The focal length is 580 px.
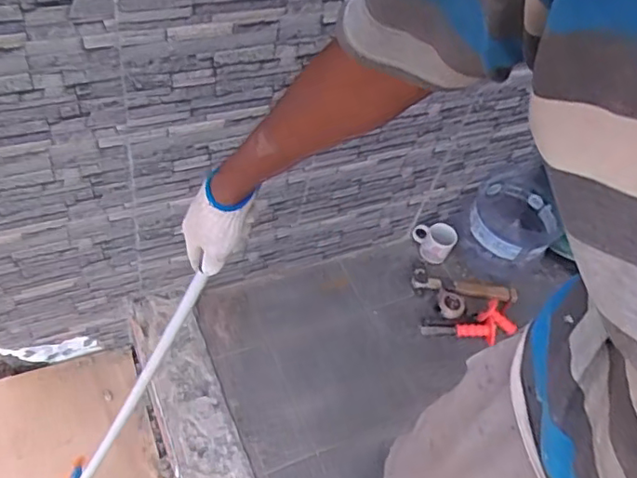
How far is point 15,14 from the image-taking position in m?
0.703

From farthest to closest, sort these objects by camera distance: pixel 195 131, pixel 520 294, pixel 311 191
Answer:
pixel 520 294 → pixel 311 191 → pixel 195 131

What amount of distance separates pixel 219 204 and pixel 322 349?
0.913 meters

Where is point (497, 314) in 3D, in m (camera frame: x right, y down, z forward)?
(0.471, 0.200, 1.560)

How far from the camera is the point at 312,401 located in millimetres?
1361

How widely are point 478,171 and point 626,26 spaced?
55.80 inches

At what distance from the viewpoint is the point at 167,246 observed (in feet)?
4.041

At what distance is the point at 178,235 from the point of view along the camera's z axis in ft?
3.959

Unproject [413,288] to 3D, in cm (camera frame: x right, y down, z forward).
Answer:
(25.6, 13.5, 159.1)

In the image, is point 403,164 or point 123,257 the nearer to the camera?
point 123,257

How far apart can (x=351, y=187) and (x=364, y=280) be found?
354 millimetres

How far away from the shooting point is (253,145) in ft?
1.848

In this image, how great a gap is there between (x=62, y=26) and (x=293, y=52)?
0.387 meters

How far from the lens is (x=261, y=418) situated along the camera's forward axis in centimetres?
130.4

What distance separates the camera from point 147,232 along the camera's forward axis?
1.157 meters

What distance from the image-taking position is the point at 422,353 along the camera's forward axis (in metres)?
1.487

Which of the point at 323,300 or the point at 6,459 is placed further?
the point at 323,300

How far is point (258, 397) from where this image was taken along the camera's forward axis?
4.354 ft

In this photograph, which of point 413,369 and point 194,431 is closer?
point 194,431

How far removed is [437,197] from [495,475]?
1.120 metres

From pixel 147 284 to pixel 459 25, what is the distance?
1.091 metres

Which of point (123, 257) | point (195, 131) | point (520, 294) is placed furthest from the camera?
point (520, 294)

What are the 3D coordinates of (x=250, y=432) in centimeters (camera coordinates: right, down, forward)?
(-15.1, 43.1, 127.6)
